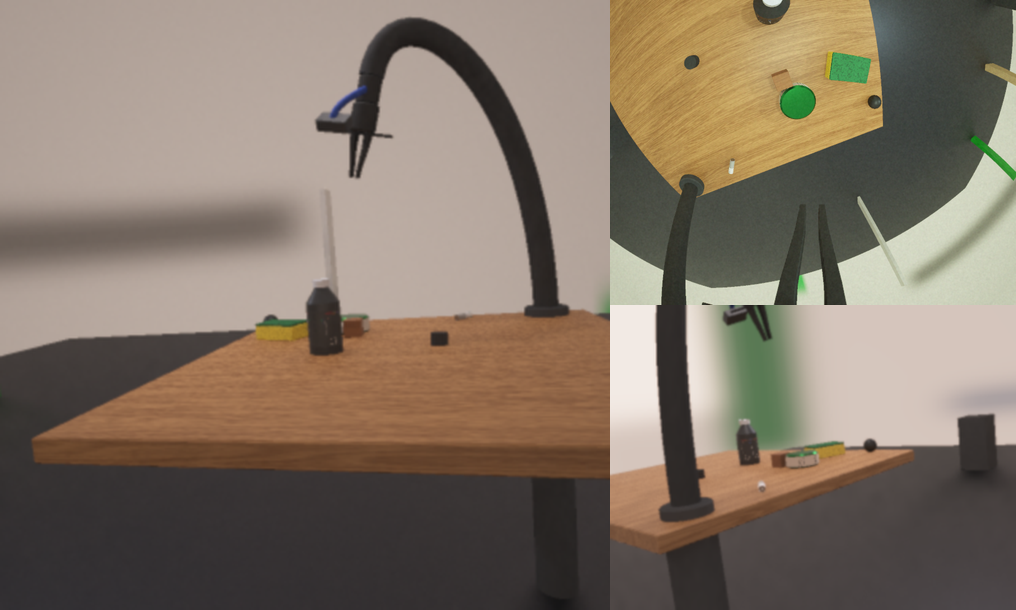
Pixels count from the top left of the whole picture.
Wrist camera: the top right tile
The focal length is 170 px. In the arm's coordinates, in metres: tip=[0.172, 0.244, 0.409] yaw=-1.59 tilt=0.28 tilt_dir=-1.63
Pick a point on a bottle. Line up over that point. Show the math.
Bottle: pixel (770, 10)
Spot straight below the gripper: (777, 92)
Gap right in the picture ≈ -0.011 m
Gap up in the picture ≈ 0.174 m
Picture right, in the arm's axes = (cos(yaw), sin(yaw)) = (cos(-1.59), sin(-1.59)) = (-0.019, -1.000)
Picture up, in the arm's axes = (-sin(yaw), cos(yaw)) = (1.000, -0.019)
Move = gap right × picture right + gap up × picture up = -0.011 × (-0.019, -1.000) + 0.174 × (1.000, -0.019) = (0.174, 0.008) m
New position = tip + move = (0.172, 0.244) + (0.174, 0.008) = (0.346, 0.252) m
Distance to move = √(0.174² + 0.008²) = 0.174 m
Lined up to begin with (within 0.02 m)? 0.174 ≥ 0.02, so no
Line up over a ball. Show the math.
Ball: pixel (874, 101)
Spot straight below the gripper: (777, 92)
Gap right in the picture ≈ 0.252 m
Gap up in the picture ≈ -0.028 m
Picture right, in the arm's axes = (cos(yaw), sin(yaw)) = (cos(-1.59), sin(-1.59)) = (-0.019, -1.000)
Picture up, in the arm's axes = (-sin(yaw), cos(yaw)) = (1.000, -0.019)
Move = gap right × picture right + gap up × picture up = 0.252 × (-0.019, -1.000) + (-0.028) × (1.000, -0.019) = (-0.033, -0.251) m
New position = tip + move = (0.172, 0.244) + (-0.033, -0.251) = (0.139, -0.007) m
Distance to move = √((-0.033)² + (-0.251)²) = 0.253 m
Lined up to begin with (within 0.02 m)? 0.253 ≥ 0.02, so no
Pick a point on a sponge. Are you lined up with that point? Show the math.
Sponge: pixel (847, 68)
Spot straight below the gripper: (777, 92)
Gap right in the picture ≈ 0.158 m
Gap up in the picture ≈ 0.060 m
Picture right, in the arm's axes = (cos(yaw), sin(yaw)) = (cos(-1.59), sin(-1.59)) = (-0.019, -1.000)
Picture up, in the arm's axes = (-sin(yaw), cos(yaw)) = (1.000, -0.019)
Move = gap right × picture right + gap up × picture up = 0.158 × (-0.019, -1.000) + 0.060 × (1.000, -0.019) = (0.057, -0.159) m
New position = tip + move = (0.172, 0.244) + (0.057, -0.159) = (0.229, 0.085) m
Distance to move = √(0.057² + (-0.159)²) = 0.169 m
Lined up (within 0.02 m)? 0.169 ≥ 0.02, so no
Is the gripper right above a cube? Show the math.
Cube: pixel (782, 80)
Spot straight below the gripper: (777, 92)
Gap right in the picture ≈ 0.010 m
Gap up in the picture ≈ 0.036 m
Picture right, in the arm's axes = (cos(yaw), sin(yaw)) = (cos(-1.59), sin(-1.59)) = (-0.019, -1.000)
Picture up, in the arm's axes = (-sin(yaw), cos(yaw)) = (1.000, -0.019)
Move = gap right × picture right + gap up × picture up = 0.010 × (-0.019, -1.000) + 0.036 × (1.000, -0.019) = (0.036, -0.011) m
New position = tip + move = (0.172, 0.244) + (0.036, -0.011) = (0.208, 0.233) m
Distance to move = √(0.036² + (-0.011)²) = 0.038 m
Lined up (within 0.02 m)? 0.038 ≥ 0.02, so no
